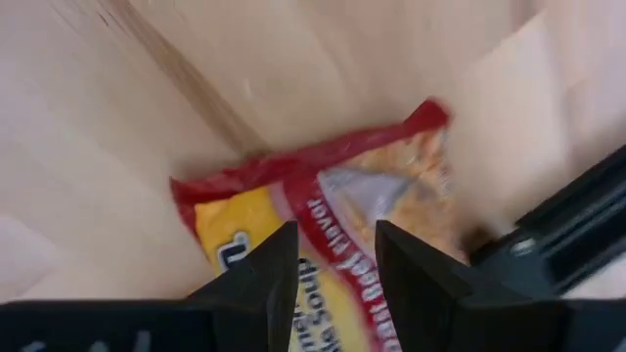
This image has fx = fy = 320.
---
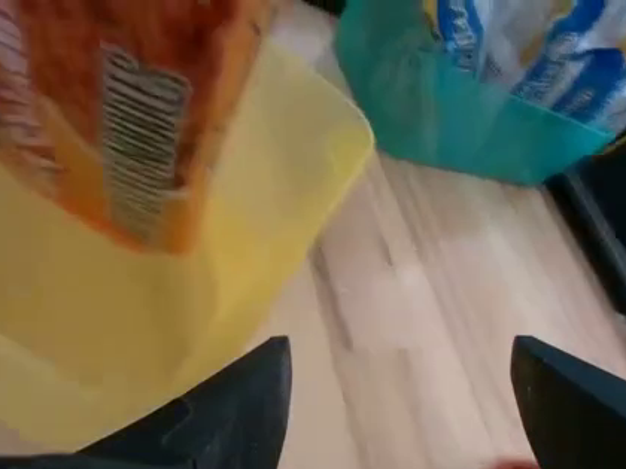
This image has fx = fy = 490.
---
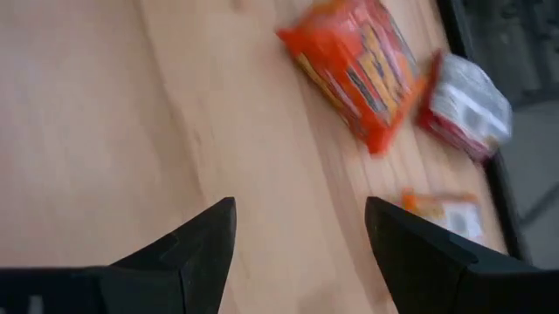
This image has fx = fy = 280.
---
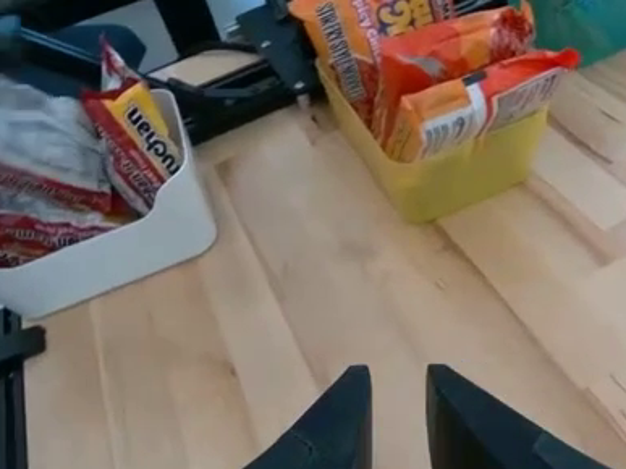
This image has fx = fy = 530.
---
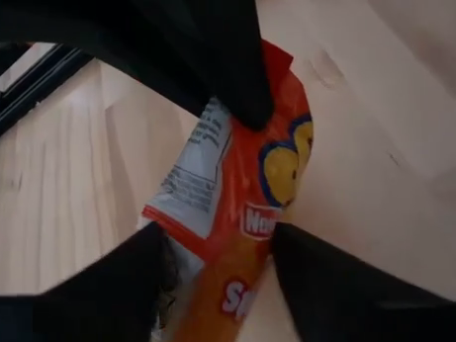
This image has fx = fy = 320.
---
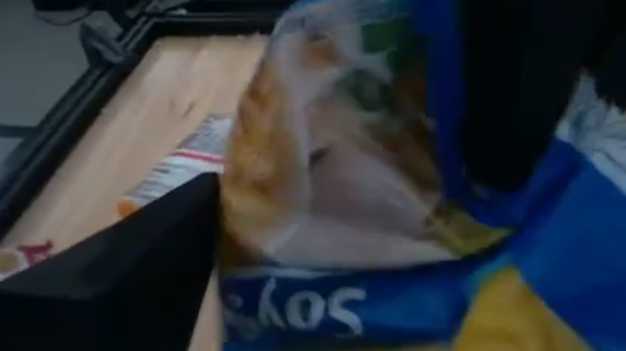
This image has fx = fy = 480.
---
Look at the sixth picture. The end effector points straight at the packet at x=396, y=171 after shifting 0.5 cm to the right and 1.7 cm up.
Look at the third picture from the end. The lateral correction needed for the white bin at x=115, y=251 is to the left.
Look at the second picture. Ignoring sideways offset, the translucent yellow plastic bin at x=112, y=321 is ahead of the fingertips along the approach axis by 3.9 cm.
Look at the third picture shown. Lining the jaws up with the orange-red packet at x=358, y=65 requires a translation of 5.6 cm to the right and 4.5 cm up.
